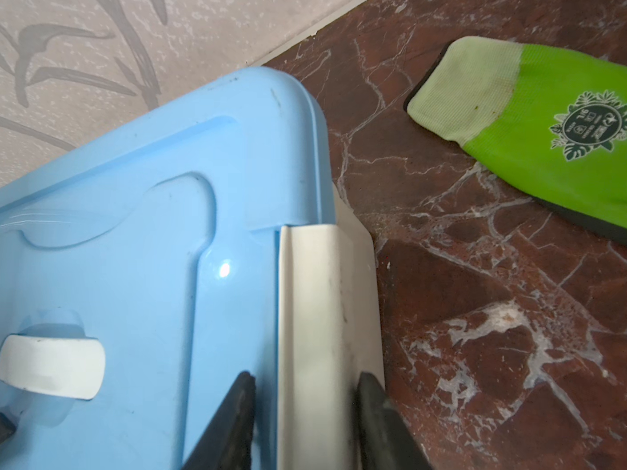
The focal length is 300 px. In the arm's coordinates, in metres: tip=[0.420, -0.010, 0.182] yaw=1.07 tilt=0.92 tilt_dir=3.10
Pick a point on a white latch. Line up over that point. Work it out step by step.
White latch: at (320, 291)
Going straight down, the gripper lands at: (298, 385)
Error right in the picture ≈ 0.012 m
Error up in the picture ≈ 0.027 m
Picture right, in the arm's axes = (cos(yaw), sin(yaw)) = (cos(1.07), sin(1.07)) = (0.480, 0.877)
Picture up, in the arm's axes = (-sin(yaw), cos(yaw)) = (-0.877, 0.480)
Move = error right × picture right + error up × picture up = 0.012 × (0.480, 0.877) + 0.027 × (-0.877, 0.480) = (-0.018, 0.023) m
New position = tip + move = (0.420, -0.010) + (-0.018, 0.023) = (0.402, 0.013) m
Length of the move = √((-0.018)² + 0.023²) = 0.029 m
Lined up before the move (within 0.02 m)? 0.029 ≥ 0.02, so no
